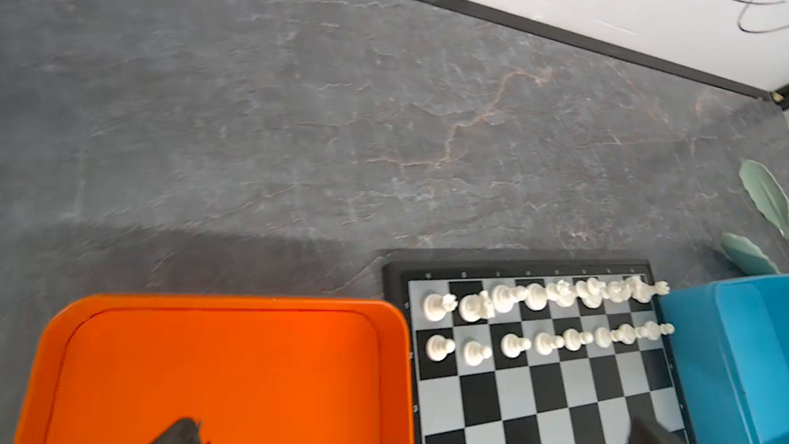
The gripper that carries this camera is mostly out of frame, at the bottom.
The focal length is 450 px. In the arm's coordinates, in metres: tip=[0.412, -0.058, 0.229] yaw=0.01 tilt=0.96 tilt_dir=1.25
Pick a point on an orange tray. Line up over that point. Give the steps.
Orange tray: at (266, 364)
Spot straight below the gripper: (262, 414)
Gap right in the picture ≈ -0.001 m
Gap up in the picture ≈ 0.026 m
Picture right, in the arm's axes = (cos(yaw), sin(yaw)) = (cos(0.01), sin(0.01)) = (1.000, 0.010)
Picture up, in the arm's axes = (-sin(yaw), cos(yaw)) = (-0.010, 1.000)
Move = gap right × picture right + gap up × picture up = -0.001 × (1.000, 0.010) + 0.026 × (-0.010, 1.000) = (-0.001, 0.026) m
Target = tip + move = (0.412, -0.058) + (-0.001, 0.026) = (0.411, -0.032) m
Distance to move = √((-0.001)² + 0.026²) = 0.026 m
Lined up before the move (within 0.02 m)? 0.026 ≥ 0.02, so no
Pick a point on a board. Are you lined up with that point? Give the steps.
Board: at (537, 441)
Spot straight below the gripper: (262, 414)
Gap right in the picture ≈ 0.196 m
Gap up in the picture ≈ -0.021 m
Picture right, in the arm's axes = (cos(yaw), sin(yaw)) = (cos(0.01), sin(0.01)) = (1.000, 0.010)
Picture up, in the arm's axes = (-sin(yaw), cos(yaw)) = (-0.010, 1.000)
Move = gap right × picture right + gap up × picture up = 0.196 × (1.000, 0.010) + (-0.021) × (-0.010, 1.000) = (0.196, -0.019) m
Target = tip + move = (0.412, -0.058) + (0.196, -0.019) = (0.608, -0.077) m
Distance to move = √(0.196² + (-0.019)²) = 0.197 m
Lined up (within 0.02 m)? 0.197 ≥ 0.02, so no
